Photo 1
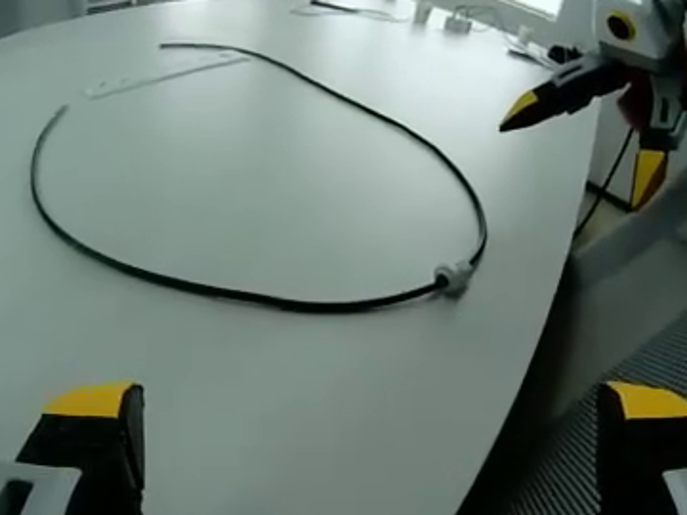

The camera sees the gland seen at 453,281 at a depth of 296 millimetres.
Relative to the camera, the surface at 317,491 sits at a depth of 185 millimetres.
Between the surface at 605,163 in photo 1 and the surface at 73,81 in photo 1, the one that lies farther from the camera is the surface at 605,163 in photo 1.
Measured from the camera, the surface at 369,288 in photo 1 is 296 millimetres away.
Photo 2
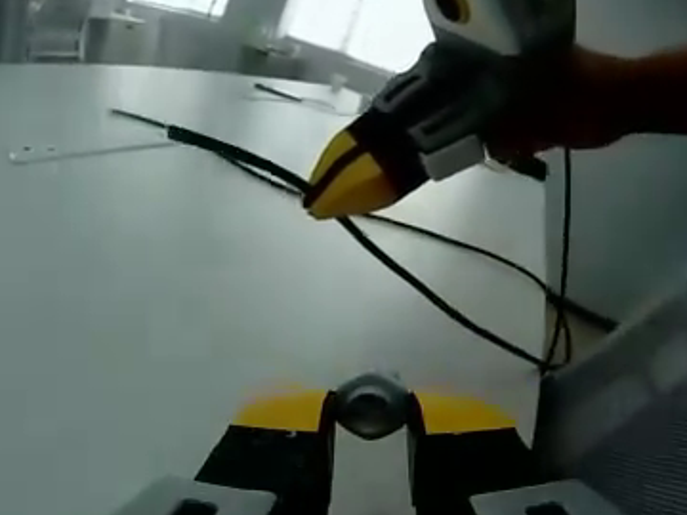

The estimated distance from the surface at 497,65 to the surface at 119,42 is 3693 millimetres.
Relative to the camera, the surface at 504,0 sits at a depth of 149 millimetres.
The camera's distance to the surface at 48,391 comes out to 179 millimetres.
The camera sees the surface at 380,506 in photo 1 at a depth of 183 millimetres.
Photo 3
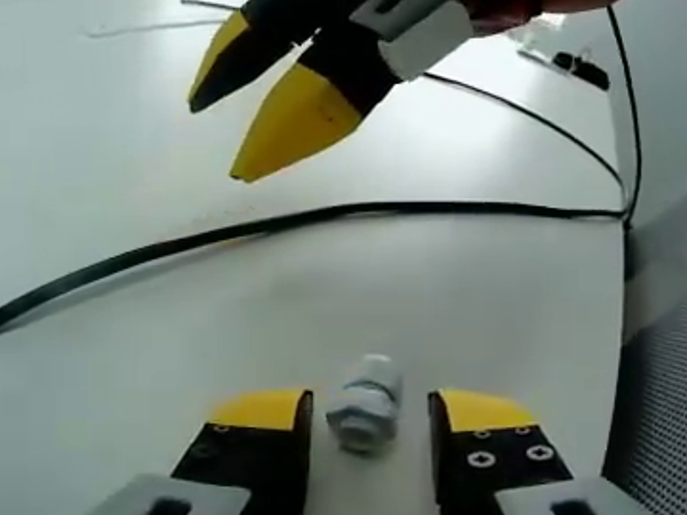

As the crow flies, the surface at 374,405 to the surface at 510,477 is 54 millimetres.
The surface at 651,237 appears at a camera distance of 285 millimetres.
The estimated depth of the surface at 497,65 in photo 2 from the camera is 181 millimetres.
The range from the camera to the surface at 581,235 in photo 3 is 284 millimetres.
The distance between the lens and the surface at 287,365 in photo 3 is 149 millimetres.
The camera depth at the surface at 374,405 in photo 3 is 118 millimetres.
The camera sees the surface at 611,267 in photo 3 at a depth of 259 millimetres.
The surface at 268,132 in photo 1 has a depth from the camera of 441 millimetres.
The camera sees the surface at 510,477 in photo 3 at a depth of 69 millimetres.
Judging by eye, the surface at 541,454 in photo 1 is 212 millimetres from the camera.
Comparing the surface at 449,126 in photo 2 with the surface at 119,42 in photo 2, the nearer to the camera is the surface at 449,126 in photo 2.
